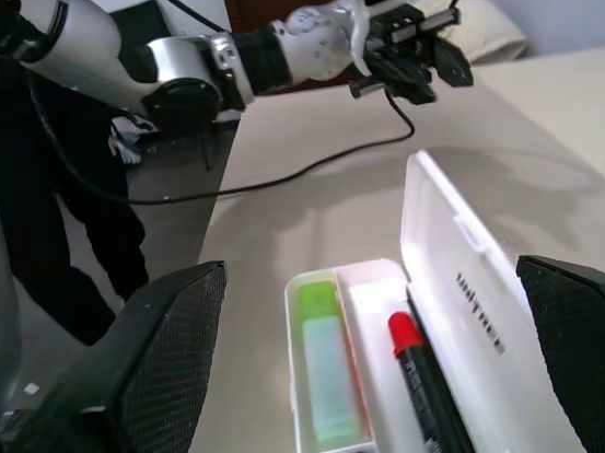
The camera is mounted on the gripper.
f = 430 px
(1) Camera distance of the green highlighter located at [332, 395]? Roughly is fine.
Solution: Roughly 0.25 m from the viewpoint.
(2) width of the green highlighter located at [332, 395]? Roughly is fine.
Solution: Around 0.03 m, I'd say.
(3) what depth is the lid located at [466, 289] at
Roughly is fine.
Solution: Roughly 0.22 m.
(4) Could you tell me how far apart the lid located at [466, 289] and the green highlighter located at [332, 395] really are? Roughly is fine.
Solution: Around 0.10 m.
